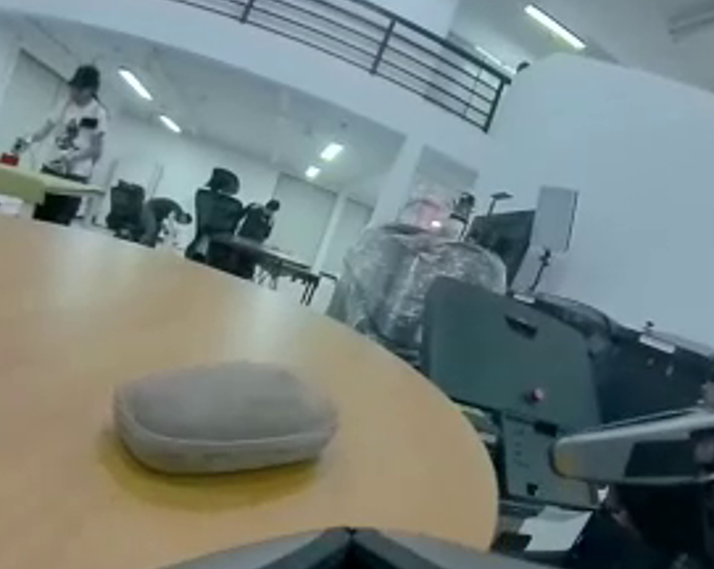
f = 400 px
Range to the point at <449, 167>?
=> 4.52 m
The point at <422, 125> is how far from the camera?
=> 4.31 m
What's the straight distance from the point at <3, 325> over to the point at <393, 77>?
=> 4.72 m
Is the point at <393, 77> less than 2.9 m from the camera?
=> No
